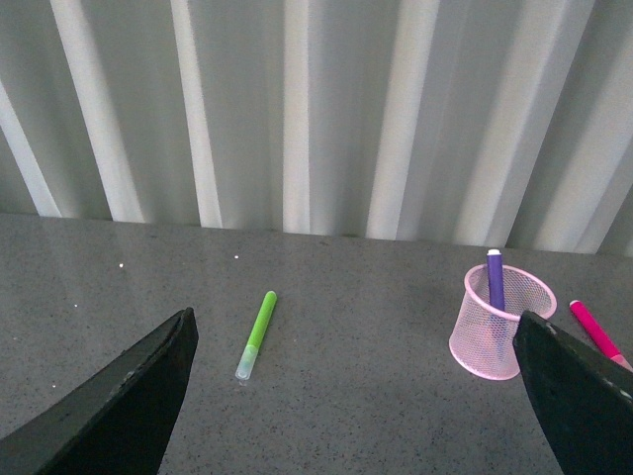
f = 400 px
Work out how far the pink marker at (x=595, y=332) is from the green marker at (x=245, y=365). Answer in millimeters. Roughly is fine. roughly 427 mm
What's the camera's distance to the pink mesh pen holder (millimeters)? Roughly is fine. roughly 411 mm
